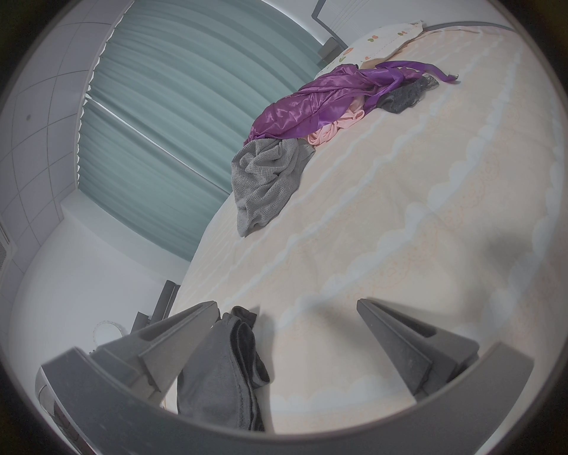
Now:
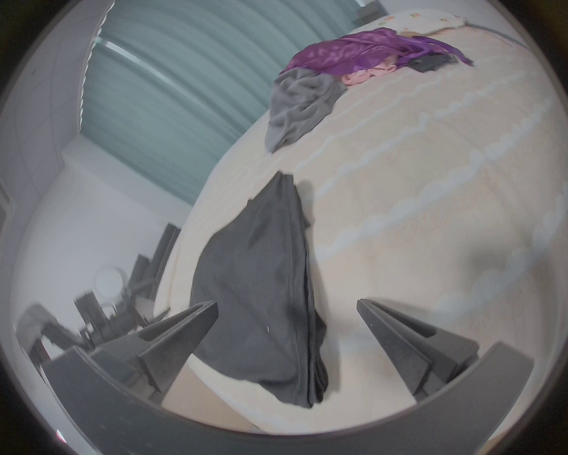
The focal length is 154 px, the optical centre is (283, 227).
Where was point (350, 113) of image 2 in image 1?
[316, 193]
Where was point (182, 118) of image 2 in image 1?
[172, 178]
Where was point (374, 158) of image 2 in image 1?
[338, 293]
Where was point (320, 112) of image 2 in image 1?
[284, 192]
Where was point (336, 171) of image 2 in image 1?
[296, 300]
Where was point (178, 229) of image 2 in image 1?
[177, 286]
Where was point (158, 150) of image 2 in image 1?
[152, 210]
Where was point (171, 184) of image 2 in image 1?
[168, 241]
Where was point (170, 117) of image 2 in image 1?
[162, 178]
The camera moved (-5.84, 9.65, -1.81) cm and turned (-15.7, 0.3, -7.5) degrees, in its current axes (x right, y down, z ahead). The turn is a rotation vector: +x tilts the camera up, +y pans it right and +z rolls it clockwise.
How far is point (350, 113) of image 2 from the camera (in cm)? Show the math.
Match in image 1: (316, 193)
Lens distortion: too large to triangulate
Depth ≈ 21.1 cm
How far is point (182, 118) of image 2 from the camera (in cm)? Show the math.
Match in image 1: (172, 178)
Lens distortion: too large to triangulate
Depth ≈ 124.2 cm
